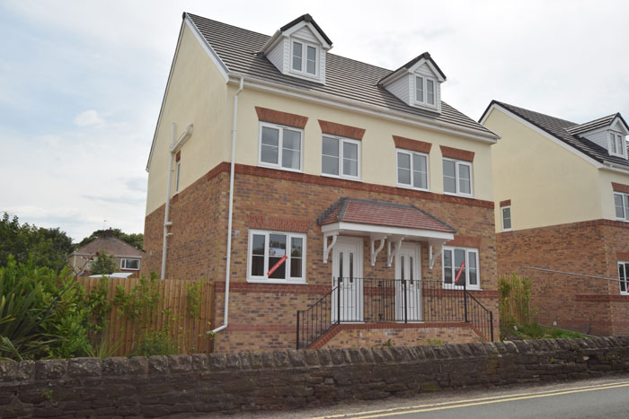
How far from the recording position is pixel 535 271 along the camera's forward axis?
2194 centimetres

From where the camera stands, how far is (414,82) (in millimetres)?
16797

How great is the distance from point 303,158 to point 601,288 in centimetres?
1355

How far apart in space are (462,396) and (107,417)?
5.44 metres

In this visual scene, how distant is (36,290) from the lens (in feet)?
23.9

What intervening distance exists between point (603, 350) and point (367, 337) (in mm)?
4978

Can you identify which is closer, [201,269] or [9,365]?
[9,365]

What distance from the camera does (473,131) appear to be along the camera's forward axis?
16.6 m

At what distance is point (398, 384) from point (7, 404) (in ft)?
17.6

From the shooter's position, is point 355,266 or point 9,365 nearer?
point 9,365

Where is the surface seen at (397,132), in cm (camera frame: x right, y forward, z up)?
(257, 1542, 239)

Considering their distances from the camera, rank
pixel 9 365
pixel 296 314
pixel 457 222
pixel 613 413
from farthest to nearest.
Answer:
pixel 457 222 → pixel 296 314 → pixel 613 413 → pixel 9 365

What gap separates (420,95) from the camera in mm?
17016

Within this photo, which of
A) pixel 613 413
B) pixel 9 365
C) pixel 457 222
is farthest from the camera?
pixel 457 222

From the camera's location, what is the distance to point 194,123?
1525 centimetres

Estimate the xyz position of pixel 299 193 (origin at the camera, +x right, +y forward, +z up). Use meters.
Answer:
(-0.40, 13.30, 0.43)

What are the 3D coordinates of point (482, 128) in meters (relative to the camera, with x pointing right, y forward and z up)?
(5.78, 17.19, 2.79)

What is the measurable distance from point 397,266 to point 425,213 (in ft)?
5.96

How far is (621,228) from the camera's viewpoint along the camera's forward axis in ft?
66.5

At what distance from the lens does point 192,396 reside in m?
6.61

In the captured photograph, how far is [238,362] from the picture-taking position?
693 cm

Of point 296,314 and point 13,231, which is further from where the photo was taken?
point 13,231

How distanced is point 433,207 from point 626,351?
6538 mm
